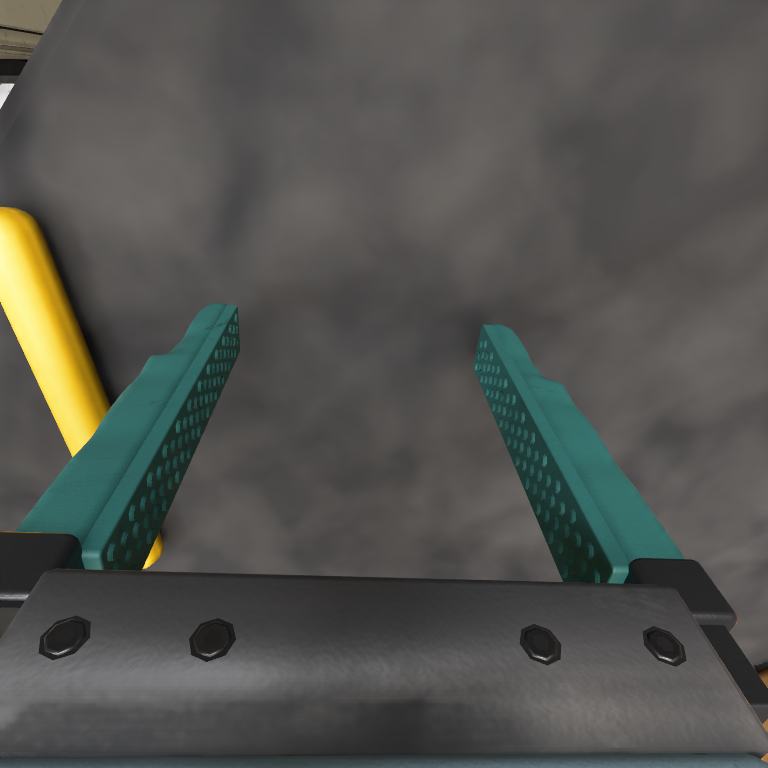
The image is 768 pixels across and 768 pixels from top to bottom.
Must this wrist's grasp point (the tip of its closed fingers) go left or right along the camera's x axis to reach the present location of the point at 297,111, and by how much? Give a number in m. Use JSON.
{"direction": "left", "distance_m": 0.018}

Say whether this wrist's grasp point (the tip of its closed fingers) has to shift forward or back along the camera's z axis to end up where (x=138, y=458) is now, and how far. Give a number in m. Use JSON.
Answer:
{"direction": "back", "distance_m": 0.075}

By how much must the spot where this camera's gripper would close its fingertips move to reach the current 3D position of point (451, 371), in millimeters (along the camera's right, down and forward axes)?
(35, 11, 29)

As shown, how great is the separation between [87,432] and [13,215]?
0.078m

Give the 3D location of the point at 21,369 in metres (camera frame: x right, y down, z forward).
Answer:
(-0.139, -0.006, 0.188)

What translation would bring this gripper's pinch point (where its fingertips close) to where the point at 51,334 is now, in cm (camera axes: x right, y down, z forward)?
(-10.3, -0.1, -0.3)

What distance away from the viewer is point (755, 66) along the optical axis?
146 mm

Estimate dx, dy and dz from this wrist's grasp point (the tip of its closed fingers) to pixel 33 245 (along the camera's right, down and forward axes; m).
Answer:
(-0.102, -0.027, -0.013)

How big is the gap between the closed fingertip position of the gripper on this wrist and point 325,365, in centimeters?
3.1

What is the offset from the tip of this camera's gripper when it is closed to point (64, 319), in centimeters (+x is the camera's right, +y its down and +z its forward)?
(-10.1, -0.6, 0.0)

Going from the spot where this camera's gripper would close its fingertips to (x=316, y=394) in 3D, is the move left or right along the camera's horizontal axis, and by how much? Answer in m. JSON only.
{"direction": "left", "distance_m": 0.019}

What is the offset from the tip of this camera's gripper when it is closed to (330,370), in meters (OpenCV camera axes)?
(-0.013, 0.011, 0.027)

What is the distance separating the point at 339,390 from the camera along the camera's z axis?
199mm

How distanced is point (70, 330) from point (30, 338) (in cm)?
1.2

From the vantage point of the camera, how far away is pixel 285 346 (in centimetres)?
18.8

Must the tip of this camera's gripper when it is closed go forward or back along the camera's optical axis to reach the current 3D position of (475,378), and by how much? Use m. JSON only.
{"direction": "forward", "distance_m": 0.031}

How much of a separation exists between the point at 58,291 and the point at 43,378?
0.103 feet

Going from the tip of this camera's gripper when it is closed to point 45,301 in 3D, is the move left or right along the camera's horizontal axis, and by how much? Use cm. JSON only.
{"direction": "left", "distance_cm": 10.3}

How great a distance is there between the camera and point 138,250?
16.7 cm

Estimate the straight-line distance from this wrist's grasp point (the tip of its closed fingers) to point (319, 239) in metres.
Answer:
0.036
